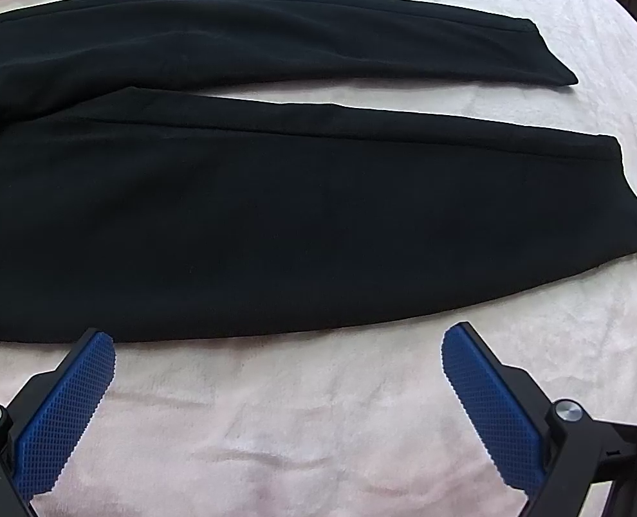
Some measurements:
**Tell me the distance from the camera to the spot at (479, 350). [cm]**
~10.1 cm

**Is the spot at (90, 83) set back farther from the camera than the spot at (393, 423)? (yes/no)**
yes

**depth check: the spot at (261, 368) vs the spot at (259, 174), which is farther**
the spot at (259, 174)

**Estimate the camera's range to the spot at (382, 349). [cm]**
~23.6 cm

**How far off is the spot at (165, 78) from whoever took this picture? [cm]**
~29.3 cm

